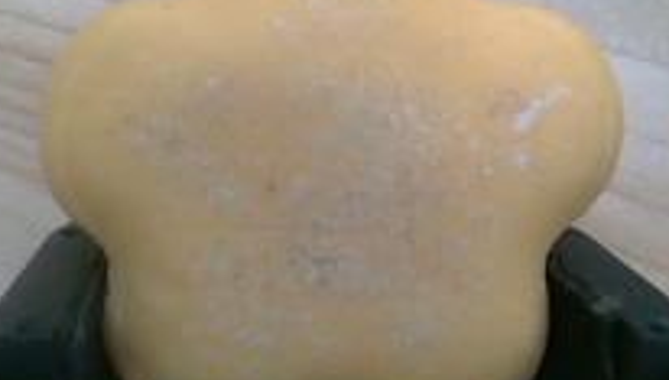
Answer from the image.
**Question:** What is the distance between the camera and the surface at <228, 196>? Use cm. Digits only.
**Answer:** 7.0

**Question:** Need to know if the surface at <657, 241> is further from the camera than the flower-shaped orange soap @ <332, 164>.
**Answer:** yes

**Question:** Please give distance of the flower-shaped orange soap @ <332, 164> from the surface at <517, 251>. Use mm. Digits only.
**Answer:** 22

